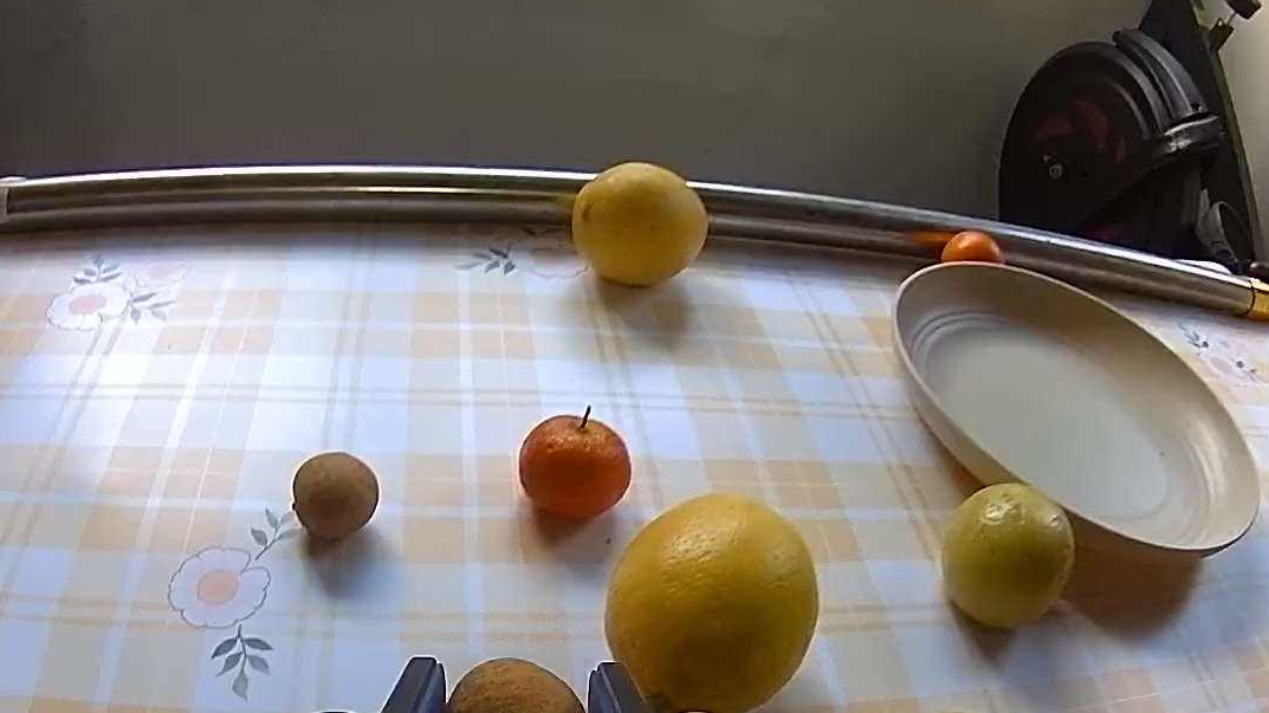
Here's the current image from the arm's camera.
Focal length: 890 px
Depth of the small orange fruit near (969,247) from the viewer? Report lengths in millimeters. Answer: Approximately 410 millimeters
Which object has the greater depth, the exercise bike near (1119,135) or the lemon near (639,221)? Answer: The exercise bike
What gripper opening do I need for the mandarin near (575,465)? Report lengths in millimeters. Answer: Approximately 35 millimeters
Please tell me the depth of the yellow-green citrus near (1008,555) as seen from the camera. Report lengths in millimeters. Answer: Approximately 245 millimeters
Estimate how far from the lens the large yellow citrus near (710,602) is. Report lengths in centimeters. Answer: Approximately 20.6 centimeters
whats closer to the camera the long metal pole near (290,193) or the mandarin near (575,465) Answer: The mandarin
